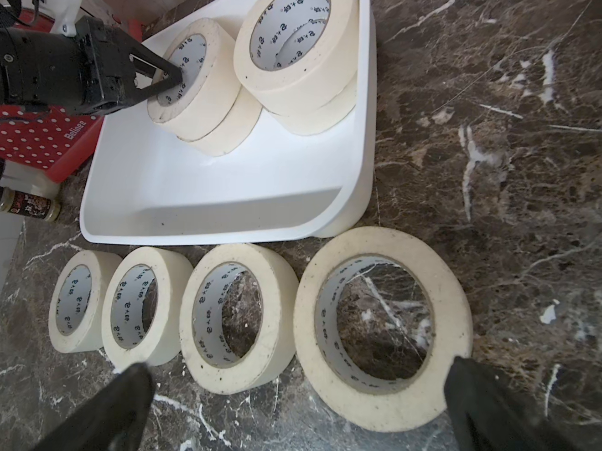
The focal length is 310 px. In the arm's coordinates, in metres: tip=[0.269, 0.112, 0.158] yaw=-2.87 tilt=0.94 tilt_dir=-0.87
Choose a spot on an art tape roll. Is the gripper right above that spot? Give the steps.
Art tape roll: at (384, 405)
Where the gripper would land: (408, 349)
Error right in the image ~ -0.010 m
Error up in the image ~ -0.027 m
Image right, in the arm's axes = (cos(yaw), sin(yaw)) = (cos(-2.87), sin(-2.87)) = (-0.963, -0.268)
Image up, in the arm's axes = (-sin(yaw), cos(yaw)) = (0.268, -0.963)
Move = error right * image right + error up * image up = -0.010 * (-0.963, -0.268) + (-0.027) * (0.268, -0.963) = (0.002, 0.029) m
Target = tip + move = (0.269, 0.112) + (0.002, 0.029) = (0.271, 0.141) m
Length of the move = sqrt(0.002**2 + 0.029**2) = 0.029 m
Lined up (within 0.02 m)? 0.029 >= 0.02, so no
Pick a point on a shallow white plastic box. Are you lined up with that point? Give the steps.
Shallow white plastic box: at (290, 187)
Where the gripper would land: (408, 349)
Error right in the image ~ -0.098 m
Error up in the image ~ 0.134 m
Image right, in the arm's axes = (cos(yaw), sin(yaw)) = (cos(-2.87), sin(-2.87)) = (-0.963, -0.268)
Image up, in the arm's axes = (-sin(yaw), cos(yaw)) = (0.268, -0.963)
Move = error right * image right + error up * image up = -0.098 * (-0.963, -0.268) + 0.134 * (0.268, -0.963) = (0.130, -0.103) m
Target = tip + move = (0.269, 0.112) + (0.130, -0.103) = (0.399, 0.009) m
Length of the move = sqrt(0.130**2 + (-0.103)**2) = 0.166 m
Lined up (within 0.02 m)? 0.166 >= 0.02, so no
